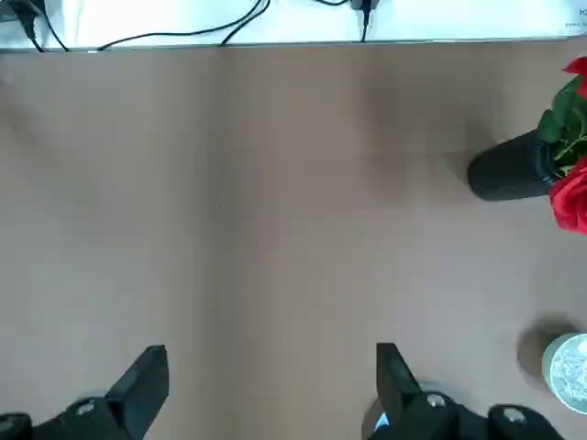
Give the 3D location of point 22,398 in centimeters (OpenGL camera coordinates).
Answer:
(-49.7, -32.3, -64.6)

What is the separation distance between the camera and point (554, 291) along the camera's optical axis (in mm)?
648

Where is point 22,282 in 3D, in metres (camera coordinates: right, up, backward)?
(-0.505, -0.114, -0.654)

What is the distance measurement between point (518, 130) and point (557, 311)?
34.1 centimetres

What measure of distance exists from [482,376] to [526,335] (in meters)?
0.109

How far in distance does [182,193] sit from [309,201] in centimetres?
23.7

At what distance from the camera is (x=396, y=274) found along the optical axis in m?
0.651

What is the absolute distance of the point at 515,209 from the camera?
653mm

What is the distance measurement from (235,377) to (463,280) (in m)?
0.455

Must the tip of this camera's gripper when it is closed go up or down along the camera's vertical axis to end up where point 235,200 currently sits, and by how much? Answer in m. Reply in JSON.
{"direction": "up", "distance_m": 0.094}

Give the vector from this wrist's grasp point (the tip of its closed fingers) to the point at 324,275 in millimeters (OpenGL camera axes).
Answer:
(63, -44, -496)

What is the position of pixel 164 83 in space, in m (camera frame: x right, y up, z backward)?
(-0.245, 0.260, -0.666)

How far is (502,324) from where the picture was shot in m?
0.647

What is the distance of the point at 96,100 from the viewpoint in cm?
66.5

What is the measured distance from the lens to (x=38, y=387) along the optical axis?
64.6cm

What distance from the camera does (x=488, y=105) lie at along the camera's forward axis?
2.166 feet

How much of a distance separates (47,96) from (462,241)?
0.824m

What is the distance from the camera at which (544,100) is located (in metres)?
0.660

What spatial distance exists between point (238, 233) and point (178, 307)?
17.6 cm

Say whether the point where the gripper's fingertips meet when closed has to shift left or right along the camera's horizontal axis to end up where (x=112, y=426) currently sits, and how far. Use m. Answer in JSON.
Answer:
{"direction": "left", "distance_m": 0.036}

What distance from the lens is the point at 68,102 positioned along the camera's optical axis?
665 millimetres

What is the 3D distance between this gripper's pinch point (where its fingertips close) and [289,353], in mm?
526
